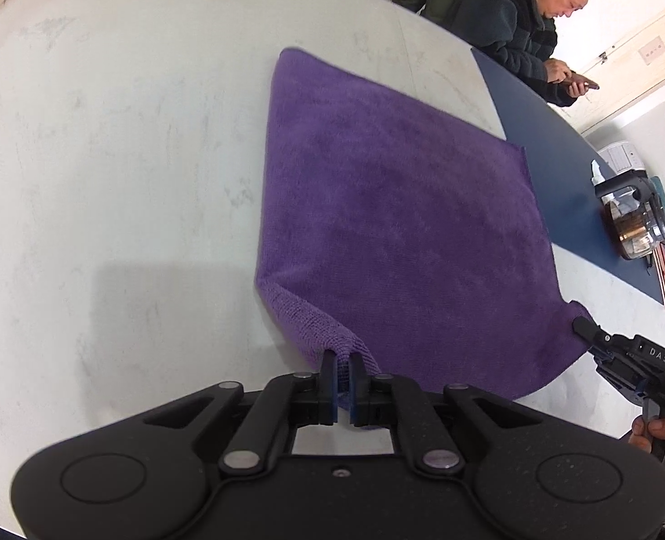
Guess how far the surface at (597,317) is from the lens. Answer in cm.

approximately 37.7 cm

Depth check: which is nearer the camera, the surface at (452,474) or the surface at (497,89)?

the surface at (452,474)

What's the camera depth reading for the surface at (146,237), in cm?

approximately 17.8 cm

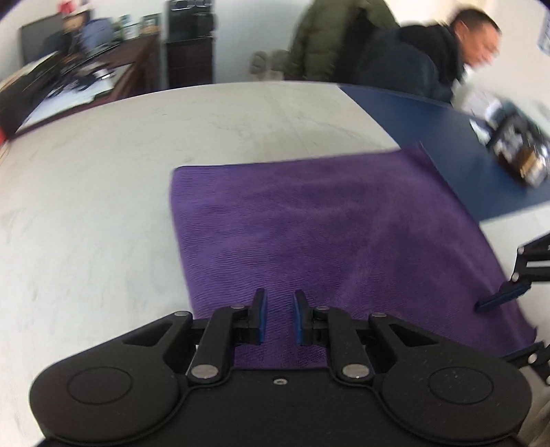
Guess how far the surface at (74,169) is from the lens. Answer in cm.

approximately 28.9 cm

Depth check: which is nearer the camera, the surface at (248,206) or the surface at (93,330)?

the surface at (93,330)

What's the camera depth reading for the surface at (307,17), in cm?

approximately 75.7 cm

